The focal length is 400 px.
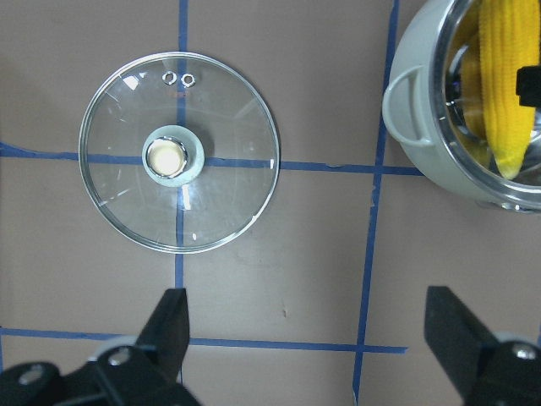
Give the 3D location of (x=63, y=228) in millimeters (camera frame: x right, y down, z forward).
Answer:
(-266, 34, 492)

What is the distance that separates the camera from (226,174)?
1.580 feet

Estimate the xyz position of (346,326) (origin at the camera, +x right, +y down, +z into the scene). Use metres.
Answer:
(0.090, 0.163, 0.516)

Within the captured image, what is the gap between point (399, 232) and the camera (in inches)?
19.44

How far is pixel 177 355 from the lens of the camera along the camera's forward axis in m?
0.130

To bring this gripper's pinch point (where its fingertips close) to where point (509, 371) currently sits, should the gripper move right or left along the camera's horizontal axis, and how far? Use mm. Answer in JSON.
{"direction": "right", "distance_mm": 42}

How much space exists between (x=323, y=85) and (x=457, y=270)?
0.287m

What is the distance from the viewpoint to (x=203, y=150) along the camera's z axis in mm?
444

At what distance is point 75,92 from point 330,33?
305mm

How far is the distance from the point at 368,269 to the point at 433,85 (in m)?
0.250

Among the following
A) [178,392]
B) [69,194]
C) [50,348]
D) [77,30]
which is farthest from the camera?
[50,348]

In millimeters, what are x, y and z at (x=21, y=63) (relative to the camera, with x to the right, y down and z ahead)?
(-298, -162, 458)

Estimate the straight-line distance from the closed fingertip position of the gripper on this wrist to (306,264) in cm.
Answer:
34.5

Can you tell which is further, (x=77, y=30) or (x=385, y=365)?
(x=385, y=365)

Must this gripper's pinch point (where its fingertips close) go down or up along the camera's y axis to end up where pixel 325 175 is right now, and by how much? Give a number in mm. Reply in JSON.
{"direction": "up", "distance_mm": 70}

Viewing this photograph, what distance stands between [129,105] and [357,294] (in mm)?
365

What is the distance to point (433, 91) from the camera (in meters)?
0.334

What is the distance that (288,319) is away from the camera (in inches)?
20.24

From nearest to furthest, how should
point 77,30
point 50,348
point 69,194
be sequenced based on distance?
point 77,30
point 69,194
point 50,348

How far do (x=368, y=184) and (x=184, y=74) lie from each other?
0.256 m

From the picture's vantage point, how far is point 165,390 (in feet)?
0.263

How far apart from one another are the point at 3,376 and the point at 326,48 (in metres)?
0.440

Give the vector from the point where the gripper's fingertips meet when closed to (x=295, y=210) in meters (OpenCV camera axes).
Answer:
(0.011, -0.028, 0.330)

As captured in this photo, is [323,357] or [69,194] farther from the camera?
[323,357]

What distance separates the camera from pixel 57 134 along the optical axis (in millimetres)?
473

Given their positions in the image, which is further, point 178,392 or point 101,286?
point 101,286

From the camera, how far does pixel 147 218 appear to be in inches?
19.32
